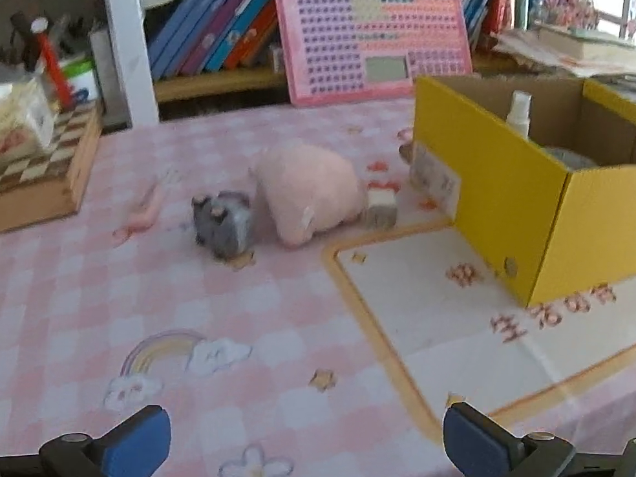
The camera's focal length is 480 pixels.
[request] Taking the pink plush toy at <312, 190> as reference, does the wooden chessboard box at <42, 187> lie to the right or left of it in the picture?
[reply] left
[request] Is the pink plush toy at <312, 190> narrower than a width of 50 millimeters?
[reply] no
